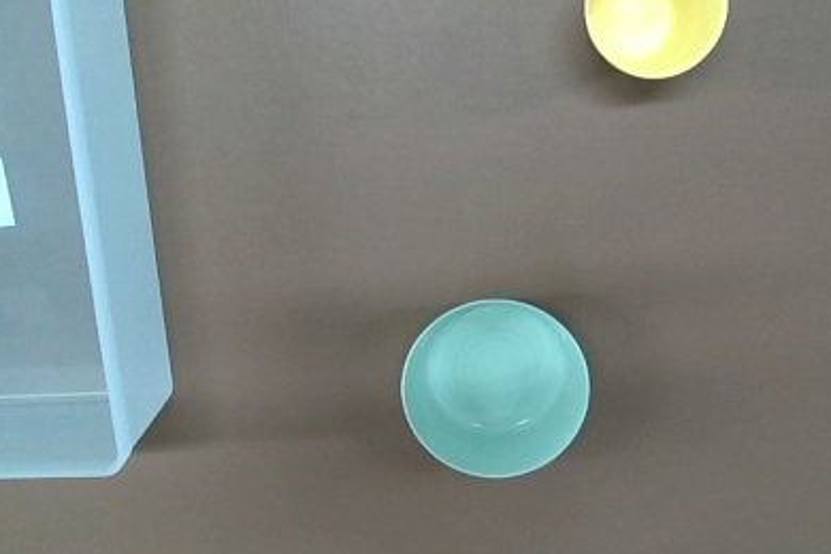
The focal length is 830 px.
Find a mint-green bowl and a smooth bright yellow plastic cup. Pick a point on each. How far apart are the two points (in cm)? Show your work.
Mint-green bowl: at (495, 373), depth ~ 57.8 cm
Smooth bright yellow plastic cup: at (655, 5), depth ~ 51.9 cm
Gap in the image plane ~ 25.9 cm
Depth gap = 57.8 - 51.9 = 5.9 cm
Total distance = sqrt(gap in the image plane**2 + depth gap**2) = sqrt(25.9**2 + 5.9**2) = 26.6 cm
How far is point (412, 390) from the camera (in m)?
0.557
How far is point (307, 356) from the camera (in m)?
0.573
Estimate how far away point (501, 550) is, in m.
0.604
